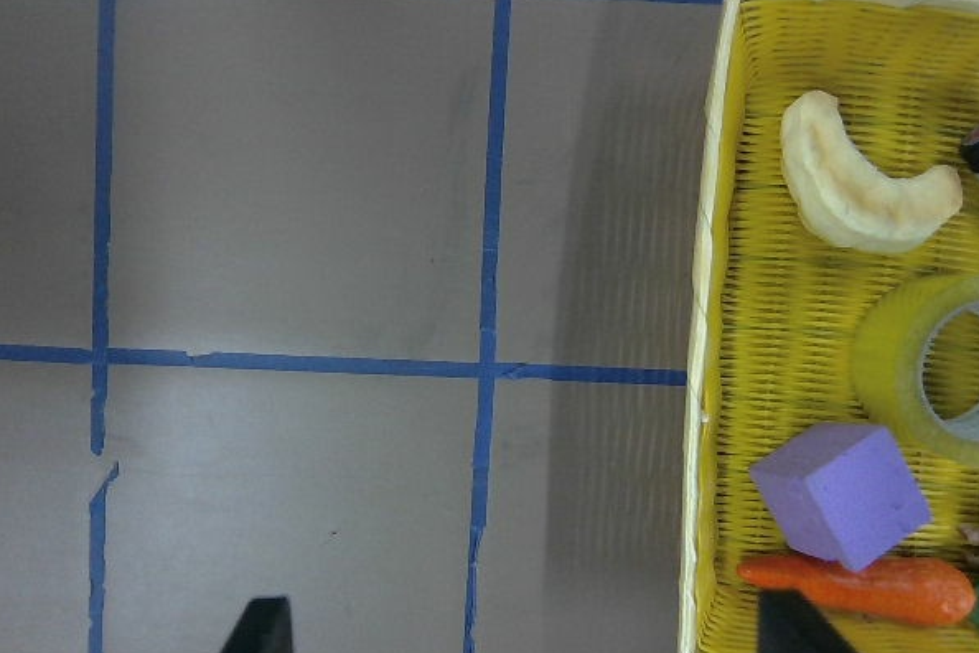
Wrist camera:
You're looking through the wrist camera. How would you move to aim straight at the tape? right 9.3 inches; up 1.2 inches
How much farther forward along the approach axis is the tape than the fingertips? 11.3 inches
